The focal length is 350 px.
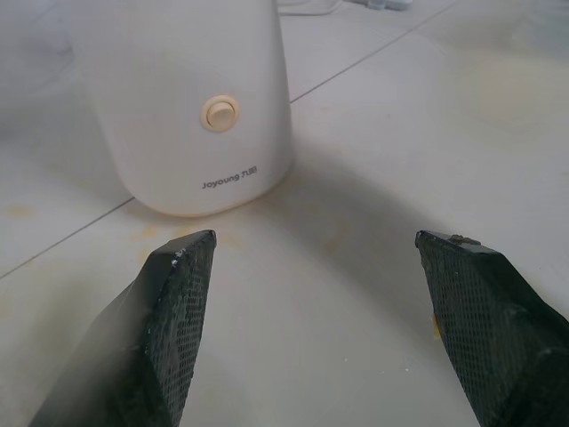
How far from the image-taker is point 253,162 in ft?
0.766

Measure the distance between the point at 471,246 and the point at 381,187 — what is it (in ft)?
0.605

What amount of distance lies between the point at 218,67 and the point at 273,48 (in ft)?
0.116

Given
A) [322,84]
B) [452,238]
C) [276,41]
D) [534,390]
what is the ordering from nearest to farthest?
1. [534,390]
2. [452,238]
3. [276,41]
4. [322,84]

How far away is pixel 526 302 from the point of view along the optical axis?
6.3 cm

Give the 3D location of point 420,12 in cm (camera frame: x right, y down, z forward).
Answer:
(18.9, -27.9, 48.5)

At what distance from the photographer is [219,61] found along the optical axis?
0.587 feet

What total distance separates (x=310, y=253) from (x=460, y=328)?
0.141m

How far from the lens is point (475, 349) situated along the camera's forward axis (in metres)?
0.072

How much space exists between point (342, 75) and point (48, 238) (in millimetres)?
308

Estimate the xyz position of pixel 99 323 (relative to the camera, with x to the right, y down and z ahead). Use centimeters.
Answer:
(-3.2, 1.9, 6.0)

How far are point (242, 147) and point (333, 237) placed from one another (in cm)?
8.2

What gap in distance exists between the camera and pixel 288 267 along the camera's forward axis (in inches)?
8.25

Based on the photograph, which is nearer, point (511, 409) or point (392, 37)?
point (511, 409)

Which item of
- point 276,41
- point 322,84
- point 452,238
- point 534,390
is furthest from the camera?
point 322,84

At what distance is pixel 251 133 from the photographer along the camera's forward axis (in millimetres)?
220

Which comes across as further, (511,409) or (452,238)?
(452,238)

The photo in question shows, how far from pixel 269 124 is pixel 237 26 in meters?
0.065

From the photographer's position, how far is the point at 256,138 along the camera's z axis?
8.82 inches

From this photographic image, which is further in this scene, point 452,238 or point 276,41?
point 276,41

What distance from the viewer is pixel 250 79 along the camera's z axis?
0.195 m

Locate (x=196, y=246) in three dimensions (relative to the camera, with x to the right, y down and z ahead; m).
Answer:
(-0.022, 0.008, 0.088)

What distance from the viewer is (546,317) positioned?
6.0cm
